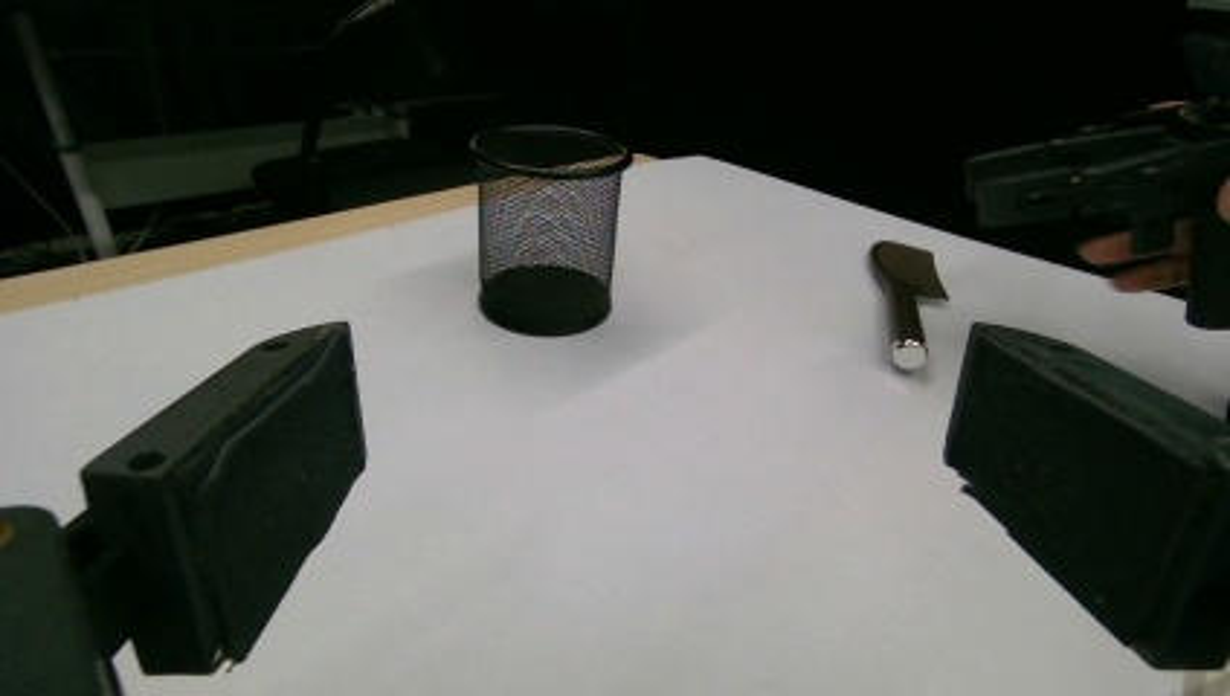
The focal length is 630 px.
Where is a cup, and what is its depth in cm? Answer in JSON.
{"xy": [549, 218], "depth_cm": 32.9}
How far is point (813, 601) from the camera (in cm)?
22.8
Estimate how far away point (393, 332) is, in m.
0.357
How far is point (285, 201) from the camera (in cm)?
114.5
